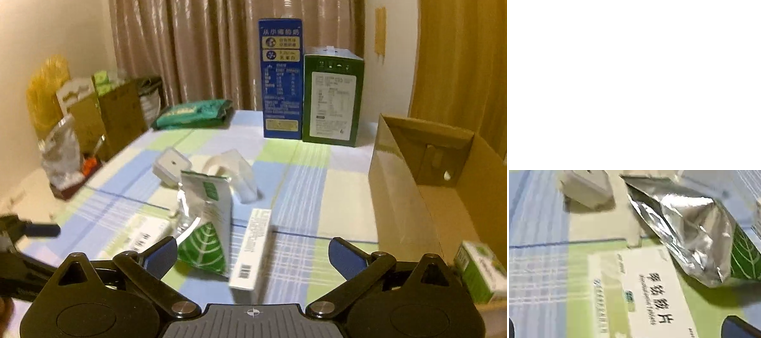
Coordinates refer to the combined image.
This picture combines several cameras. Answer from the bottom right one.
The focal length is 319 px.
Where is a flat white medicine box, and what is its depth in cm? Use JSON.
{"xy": [643, 314], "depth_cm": 22.4}
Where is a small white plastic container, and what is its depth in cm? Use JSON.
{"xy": [585, 180], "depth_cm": 34.0}
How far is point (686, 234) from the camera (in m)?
0.288
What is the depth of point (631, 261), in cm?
26.9
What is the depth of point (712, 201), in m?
0.292
